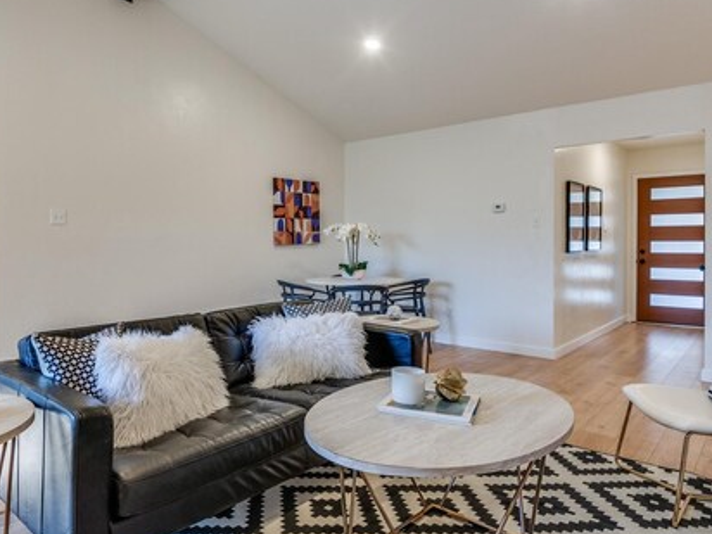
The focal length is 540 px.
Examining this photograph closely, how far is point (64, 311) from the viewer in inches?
141

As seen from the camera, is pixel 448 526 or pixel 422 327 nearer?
pixel 448 526

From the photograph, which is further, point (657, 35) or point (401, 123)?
point (401, 123)

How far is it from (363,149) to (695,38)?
3217 millimetres

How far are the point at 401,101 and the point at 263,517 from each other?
4.18 meters

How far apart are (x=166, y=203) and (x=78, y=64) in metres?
1.20

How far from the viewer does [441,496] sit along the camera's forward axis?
97.0 inches

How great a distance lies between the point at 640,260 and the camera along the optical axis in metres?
7.83

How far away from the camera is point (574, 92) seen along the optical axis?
4.88m

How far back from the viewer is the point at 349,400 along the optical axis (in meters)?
2.07

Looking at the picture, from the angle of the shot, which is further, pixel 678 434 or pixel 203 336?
pixel 678 434

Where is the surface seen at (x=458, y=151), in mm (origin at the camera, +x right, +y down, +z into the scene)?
(1019, -1187, 5739)

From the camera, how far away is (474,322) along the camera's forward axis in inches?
227

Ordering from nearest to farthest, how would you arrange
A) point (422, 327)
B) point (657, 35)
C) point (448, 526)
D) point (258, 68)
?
point (448, 526) < point (422, 327) < point (657, 35) < point (258, 68)

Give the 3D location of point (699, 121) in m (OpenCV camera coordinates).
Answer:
(2.61, -1.13, 4.59)

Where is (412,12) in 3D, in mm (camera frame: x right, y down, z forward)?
(395, -1880, 4085)

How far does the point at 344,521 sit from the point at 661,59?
401 cm

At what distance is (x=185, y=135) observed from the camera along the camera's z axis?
4415 millimetres

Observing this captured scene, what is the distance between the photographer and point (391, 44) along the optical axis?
4491 mm

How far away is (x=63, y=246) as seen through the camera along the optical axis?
3.55 m

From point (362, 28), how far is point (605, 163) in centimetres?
380

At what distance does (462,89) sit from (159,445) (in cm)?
419

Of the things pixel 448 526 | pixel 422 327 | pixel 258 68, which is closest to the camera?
pixel 448 526
